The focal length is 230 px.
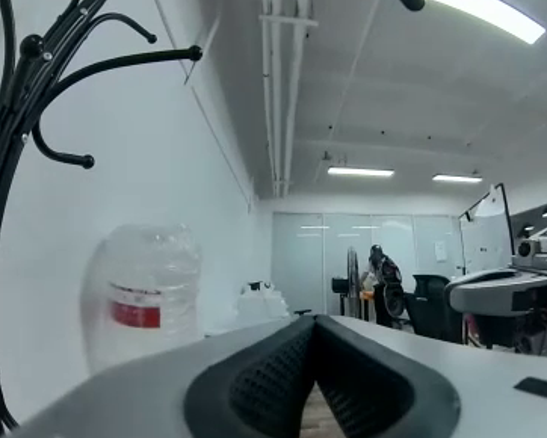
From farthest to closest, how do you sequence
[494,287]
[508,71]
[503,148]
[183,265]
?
[503,148]
[508,71]
[183,265]
[494,287]

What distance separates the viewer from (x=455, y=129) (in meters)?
3.206

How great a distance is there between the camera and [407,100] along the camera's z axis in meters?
2.791

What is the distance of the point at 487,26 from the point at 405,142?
259.1 centimetres

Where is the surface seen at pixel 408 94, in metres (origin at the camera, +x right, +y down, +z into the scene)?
(1.917, -1.826, 2.665)

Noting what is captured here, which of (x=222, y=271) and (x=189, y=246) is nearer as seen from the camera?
(x=189, y=246)

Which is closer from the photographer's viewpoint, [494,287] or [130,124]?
[494,287]

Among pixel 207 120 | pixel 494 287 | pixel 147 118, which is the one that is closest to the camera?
pixel 494 287

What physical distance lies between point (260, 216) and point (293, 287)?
1573mm

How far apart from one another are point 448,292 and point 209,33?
165.6 centimetres

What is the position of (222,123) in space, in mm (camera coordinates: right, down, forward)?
(-445, -806, 1851)

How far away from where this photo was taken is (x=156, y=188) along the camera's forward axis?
3.099ft

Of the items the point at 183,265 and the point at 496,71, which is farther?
the point at 496,71

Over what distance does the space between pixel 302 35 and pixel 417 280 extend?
1.924 meters

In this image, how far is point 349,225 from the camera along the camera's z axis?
14.884 feet

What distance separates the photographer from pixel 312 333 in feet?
0.337

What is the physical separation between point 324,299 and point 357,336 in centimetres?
456.7

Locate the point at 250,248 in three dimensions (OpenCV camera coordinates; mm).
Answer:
(-368, 459, 3573)

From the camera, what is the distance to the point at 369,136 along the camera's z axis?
12.665 feet

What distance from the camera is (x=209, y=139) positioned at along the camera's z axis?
1573 millimetres

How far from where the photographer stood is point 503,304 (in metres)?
0.136

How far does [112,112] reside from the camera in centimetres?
61.4

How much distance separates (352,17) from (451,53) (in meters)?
1.321
